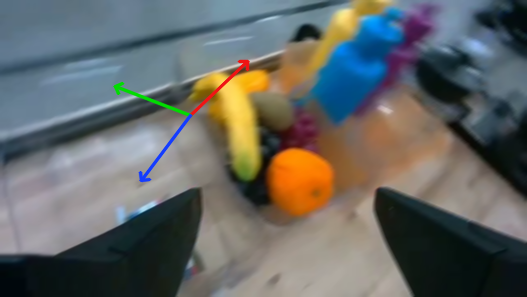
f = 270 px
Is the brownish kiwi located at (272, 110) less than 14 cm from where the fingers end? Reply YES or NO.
NO
